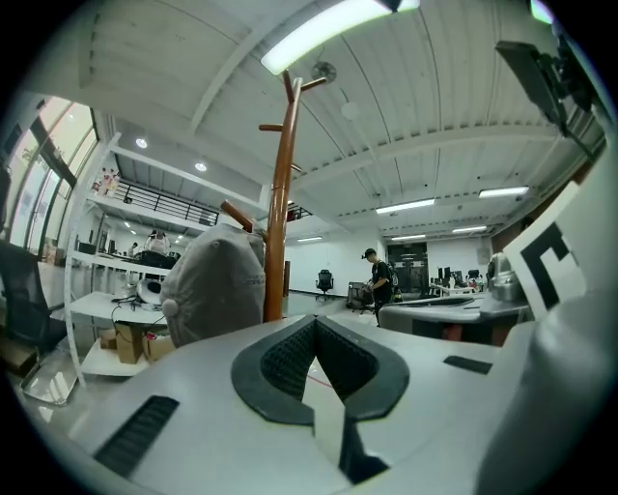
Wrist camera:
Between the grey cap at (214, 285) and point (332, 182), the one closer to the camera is the grey cap at (214, 285).
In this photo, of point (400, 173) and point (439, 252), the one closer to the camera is point (400, 173).
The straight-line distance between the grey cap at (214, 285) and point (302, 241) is 5.47 m.
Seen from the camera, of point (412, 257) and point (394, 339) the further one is point (412, 257).
